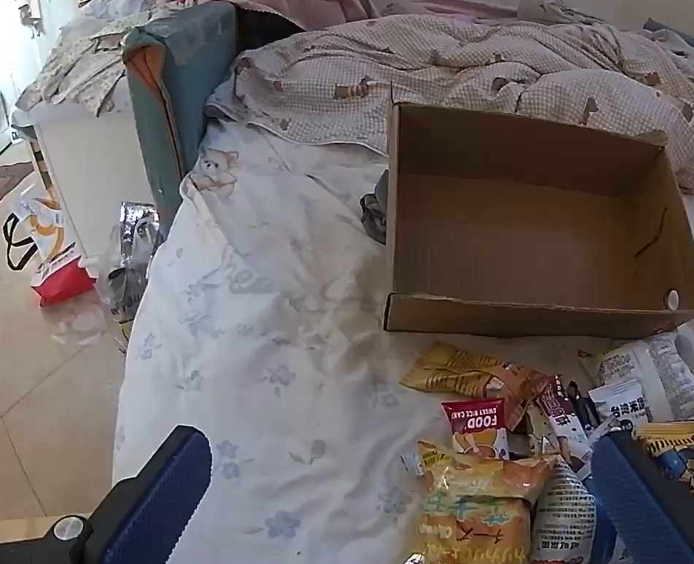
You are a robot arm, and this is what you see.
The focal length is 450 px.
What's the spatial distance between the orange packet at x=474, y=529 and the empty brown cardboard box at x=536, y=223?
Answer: About 12.8 in.
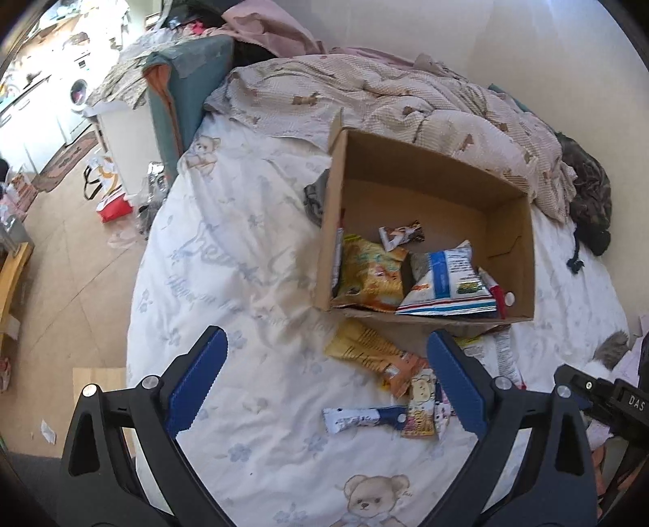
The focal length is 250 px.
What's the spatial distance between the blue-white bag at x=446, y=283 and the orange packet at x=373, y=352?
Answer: About 4.1 in.
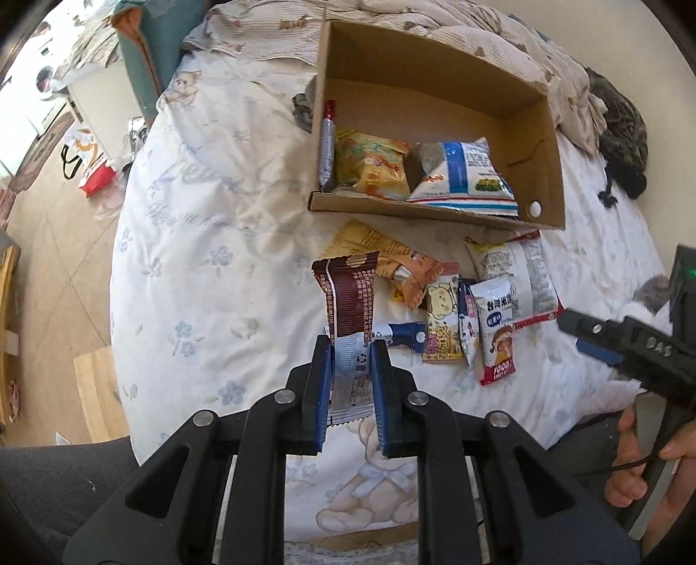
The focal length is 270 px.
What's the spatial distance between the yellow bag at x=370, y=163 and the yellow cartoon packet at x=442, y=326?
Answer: About 6.3 in.
